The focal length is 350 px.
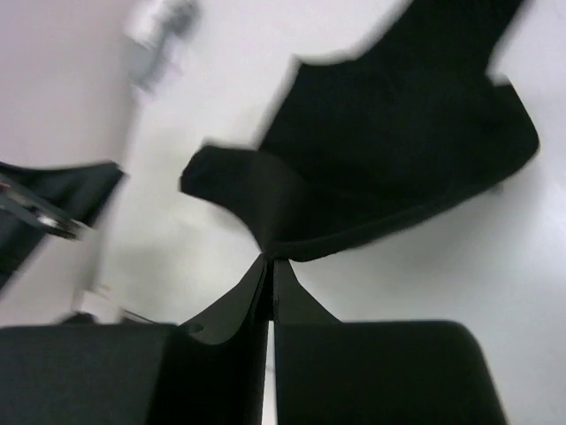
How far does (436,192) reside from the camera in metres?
0.318

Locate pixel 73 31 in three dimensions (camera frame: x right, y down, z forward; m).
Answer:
(-0.466, -0.407, 0.759)

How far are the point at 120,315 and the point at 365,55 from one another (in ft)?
1.962

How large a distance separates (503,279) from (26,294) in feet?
2.696

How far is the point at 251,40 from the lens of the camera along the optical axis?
586mm

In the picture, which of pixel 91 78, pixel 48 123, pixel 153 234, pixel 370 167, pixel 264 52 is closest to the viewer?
pixel 370 167

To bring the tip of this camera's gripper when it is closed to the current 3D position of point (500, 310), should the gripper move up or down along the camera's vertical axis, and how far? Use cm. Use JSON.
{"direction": "down", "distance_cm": 5.7}

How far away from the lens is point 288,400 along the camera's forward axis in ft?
0.097

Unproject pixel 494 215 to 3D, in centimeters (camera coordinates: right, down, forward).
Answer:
(18.1, 0.0, 29.6)

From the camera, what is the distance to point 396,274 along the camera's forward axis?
1.110 ft

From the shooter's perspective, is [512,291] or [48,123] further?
[48,123]

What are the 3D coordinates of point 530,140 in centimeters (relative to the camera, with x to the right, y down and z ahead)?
(20.3, -6.2, 28.4)

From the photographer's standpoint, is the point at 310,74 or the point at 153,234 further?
the point at 153,234

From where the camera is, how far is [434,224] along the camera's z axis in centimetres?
32.7

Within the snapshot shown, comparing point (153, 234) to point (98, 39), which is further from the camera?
point (98, 39)

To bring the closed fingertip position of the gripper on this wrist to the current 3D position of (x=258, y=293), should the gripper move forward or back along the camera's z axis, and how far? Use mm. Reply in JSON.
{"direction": "back", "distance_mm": 47}

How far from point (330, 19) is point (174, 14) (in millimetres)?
395

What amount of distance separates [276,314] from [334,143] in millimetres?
355

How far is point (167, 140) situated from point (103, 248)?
0.939ft

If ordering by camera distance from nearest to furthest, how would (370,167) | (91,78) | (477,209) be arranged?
(477,209) → (370,167) → (91,78)

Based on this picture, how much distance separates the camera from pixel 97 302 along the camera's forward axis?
28.06 inches

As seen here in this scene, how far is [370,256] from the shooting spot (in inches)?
14.17

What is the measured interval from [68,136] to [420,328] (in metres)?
0.886

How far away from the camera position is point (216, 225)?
52.9 cm

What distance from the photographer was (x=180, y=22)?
709 millimetres

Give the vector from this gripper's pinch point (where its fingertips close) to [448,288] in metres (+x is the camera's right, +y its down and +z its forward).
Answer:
(0.150, 0.045, 0.157)

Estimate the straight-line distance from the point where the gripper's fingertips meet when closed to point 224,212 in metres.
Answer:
0.386
